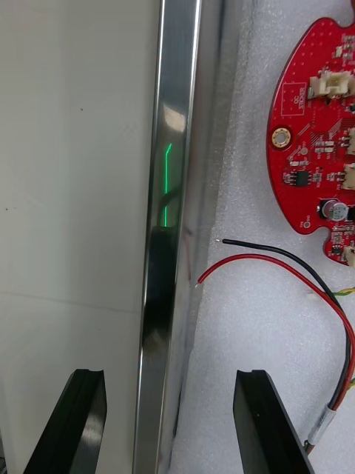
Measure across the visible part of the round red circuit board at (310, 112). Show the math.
Real size ≈ 6.2 cm
Edges: (310, 27), (310, 232)
Size in the image = 232 − 27 = 205 px
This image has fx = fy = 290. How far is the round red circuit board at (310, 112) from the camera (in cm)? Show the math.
Depth = focal length × real size / size in the image = 290 × 6.2 / 205 = 8.8 cm
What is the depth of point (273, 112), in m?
0.090
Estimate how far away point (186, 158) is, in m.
0.092
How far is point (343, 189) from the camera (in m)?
0.095
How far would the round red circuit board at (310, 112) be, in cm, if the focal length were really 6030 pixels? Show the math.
Depth = focal length × real size / size in the image = 6030 × 6.2 / 205 = 182.4 cm
